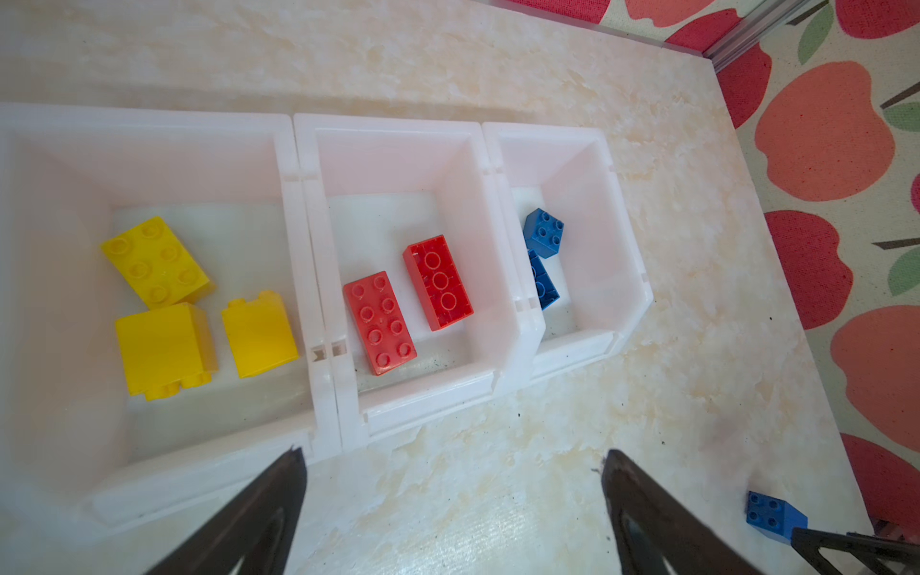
[request] If the gripper moved sideways into the legos, which side of the gripper, right or left, would lead into the contact, as the camera sees it?
[reply] Left
[request] Which edge of the photo, left or right, is the containers located at (298, 149) nearer to?
[reply] Left
